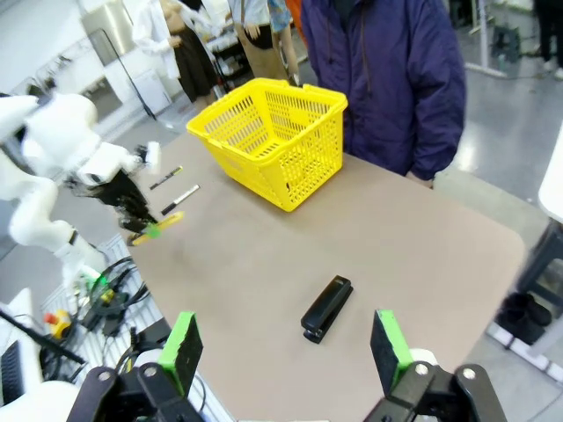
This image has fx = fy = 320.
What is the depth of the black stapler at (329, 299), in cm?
53.8
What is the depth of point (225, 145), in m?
0.648
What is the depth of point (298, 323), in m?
0.543
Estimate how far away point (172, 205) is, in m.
0.888
